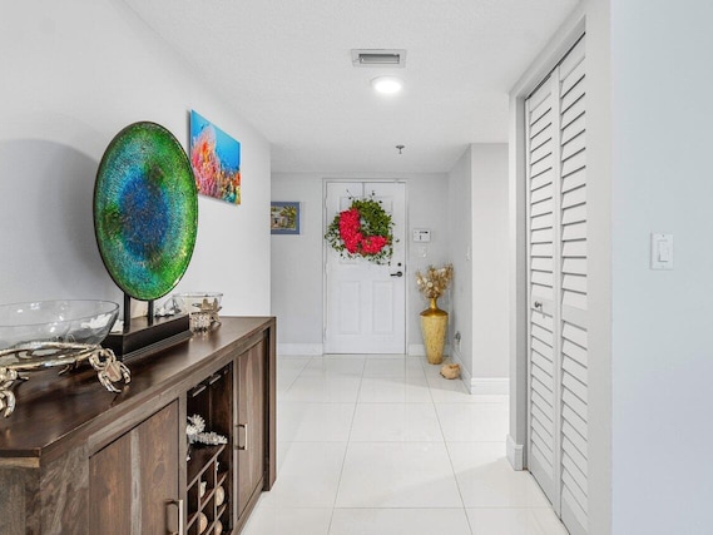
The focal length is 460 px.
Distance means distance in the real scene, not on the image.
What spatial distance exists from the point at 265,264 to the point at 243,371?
2.00 m

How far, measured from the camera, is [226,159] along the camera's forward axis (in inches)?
114

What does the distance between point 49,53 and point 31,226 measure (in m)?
0.54

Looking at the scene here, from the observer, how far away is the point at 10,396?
839 mm

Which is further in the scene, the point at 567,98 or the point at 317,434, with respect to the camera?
the point at 317,434

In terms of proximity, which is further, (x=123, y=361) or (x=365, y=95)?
(x=365, y=95)

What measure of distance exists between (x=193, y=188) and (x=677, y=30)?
6.16 feet

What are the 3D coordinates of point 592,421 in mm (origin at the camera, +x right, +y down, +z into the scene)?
(877, 574, 1740)

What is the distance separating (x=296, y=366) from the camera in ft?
16.6

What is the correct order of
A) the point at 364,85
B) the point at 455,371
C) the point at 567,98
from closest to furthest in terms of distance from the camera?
the point at 567,98, the point at 364,85, the point at 455,371

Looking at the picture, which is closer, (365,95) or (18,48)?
(18,48)

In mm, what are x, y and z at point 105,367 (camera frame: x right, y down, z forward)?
(-578, 231, 1042)

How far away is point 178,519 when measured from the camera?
1.29 meters

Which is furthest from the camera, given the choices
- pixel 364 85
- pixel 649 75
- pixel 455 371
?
pixel 455 371

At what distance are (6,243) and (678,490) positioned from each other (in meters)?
2.25

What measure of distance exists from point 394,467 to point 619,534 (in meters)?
1.28

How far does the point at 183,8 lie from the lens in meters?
1.84

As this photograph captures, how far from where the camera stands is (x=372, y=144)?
411 cm

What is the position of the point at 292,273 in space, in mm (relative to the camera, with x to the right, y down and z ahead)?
(-780, 75, 5569)

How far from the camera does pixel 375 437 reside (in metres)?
3.08

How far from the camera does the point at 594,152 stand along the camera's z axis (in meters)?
1.71

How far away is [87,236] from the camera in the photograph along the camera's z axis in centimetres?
159

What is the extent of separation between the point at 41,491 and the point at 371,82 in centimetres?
243
